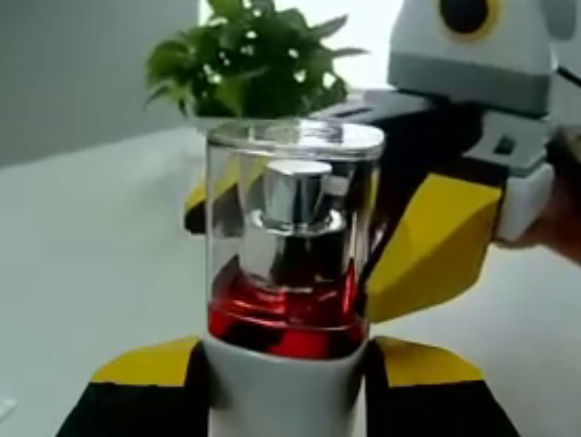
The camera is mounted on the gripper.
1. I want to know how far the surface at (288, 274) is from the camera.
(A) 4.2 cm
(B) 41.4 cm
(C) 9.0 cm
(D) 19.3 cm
(C)
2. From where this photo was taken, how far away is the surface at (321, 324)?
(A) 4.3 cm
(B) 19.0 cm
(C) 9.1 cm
(C)
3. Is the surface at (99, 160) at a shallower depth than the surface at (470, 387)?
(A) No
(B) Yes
(A)
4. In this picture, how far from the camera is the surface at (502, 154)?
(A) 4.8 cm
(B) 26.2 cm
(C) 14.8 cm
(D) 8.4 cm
(C)
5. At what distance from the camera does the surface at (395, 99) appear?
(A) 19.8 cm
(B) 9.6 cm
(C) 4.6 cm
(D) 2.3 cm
(A)
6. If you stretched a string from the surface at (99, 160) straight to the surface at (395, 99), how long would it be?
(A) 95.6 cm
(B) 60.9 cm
(A)
